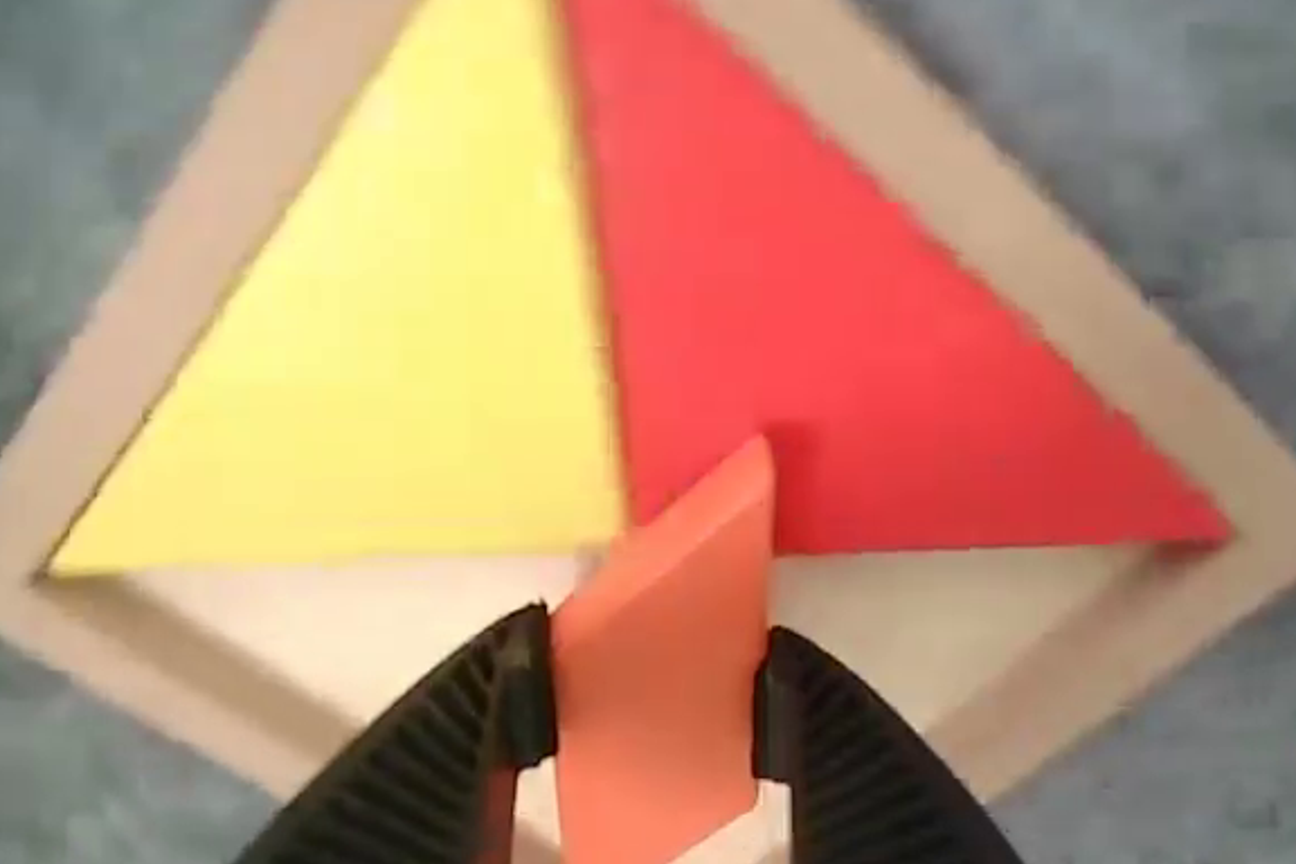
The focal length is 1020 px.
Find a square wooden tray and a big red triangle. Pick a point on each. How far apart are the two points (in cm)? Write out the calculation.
Square wooden tray: pixel (1047, 226), depth ≈ 10.6 cm
Big red triangle: pixel (817, 334), depth ≈ 11.0 cm
Gap across the image ≈ 2.5 cm
Depth gap = 11.0 - 10.6 = 0.4 cm
Distance = √(gap across the image² + depth gap²) = √(2.5² + 0.4²) = 2.5 cm
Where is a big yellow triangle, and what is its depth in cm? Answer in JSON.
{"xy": [390, 379], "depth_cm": 11.3}
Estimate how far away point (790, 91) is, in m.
0.100
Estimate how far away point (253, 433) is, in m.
0.116
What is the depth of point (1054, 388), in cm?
11.2
